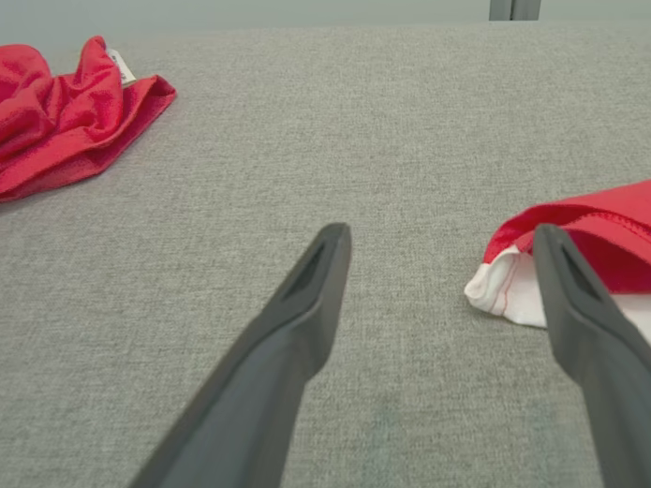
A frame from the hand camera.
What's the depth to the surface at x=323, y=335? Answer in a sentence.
The depth is 3.4 inches.

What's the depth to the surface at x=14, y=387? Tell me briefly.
7.0 inches, roughly.

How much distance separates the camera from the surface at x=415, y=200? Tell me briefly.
Roughly 7.9 inches.

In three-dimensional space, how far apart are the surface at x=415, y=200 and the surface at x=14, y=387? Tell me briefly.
Somewhere around 6.3 inches.

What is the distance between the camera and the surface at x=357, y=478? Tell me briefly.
Around 5.4 inches.

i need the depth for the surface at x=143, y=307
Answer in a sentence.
The depth is 7.5 inches.

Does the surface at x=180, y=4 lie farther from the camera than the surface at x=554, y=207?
yes

